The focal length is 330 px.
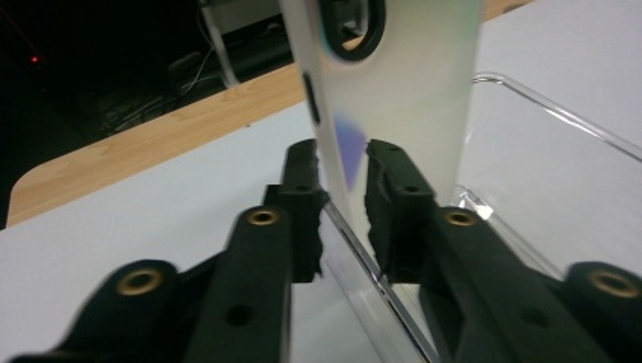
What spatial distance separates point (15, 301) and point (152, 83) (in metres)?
1.41

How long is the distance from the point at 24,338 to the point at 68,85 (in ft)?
5.24

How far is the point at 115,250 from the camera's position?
0.647 ft

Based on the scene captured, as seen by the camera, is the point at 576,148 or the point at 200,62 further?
the point at 200,62

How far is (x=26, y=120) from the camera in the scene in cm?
98.6

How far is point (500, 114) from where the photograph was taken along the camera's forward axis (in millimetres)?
236

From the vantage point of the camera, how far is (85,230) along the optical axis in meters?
0.21

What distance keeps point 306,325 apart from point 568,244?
0.448 ft

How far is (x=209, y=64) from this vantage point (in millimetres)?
1615

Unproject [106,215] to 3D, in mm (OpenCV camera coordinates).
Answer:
(-143, 22, 217)

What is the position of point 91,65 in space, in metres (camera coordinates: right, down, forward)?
(-0.940, -0.477, 1.335)

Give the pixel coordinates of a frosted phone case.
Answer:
[392, 83]

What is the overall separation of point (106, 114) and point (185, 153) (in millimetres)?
1549

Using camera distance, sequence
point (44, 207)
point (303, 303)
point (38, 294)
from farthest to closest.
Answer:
point (44, 207)
point (38, 294)
point (303, 303)

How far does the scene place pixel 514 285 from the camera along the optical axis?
56 mm

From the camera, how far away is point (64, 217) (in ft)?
0.73

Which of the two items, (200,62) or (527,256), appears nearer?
(527,256)

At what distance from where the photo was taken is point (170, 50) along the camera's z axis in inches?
56.71
